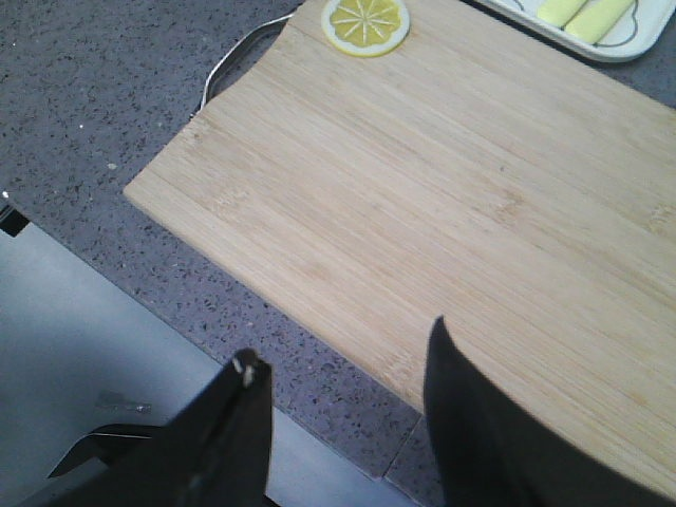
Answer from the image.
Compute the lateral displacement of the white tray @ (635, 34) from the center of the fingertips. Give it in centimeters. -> 20.1 cm right
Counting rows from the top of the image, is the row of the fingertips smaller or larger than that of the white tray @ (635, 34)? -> larger
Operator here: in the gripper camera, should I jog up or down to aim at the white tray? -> up
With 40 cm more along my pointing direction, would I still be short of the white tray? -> no
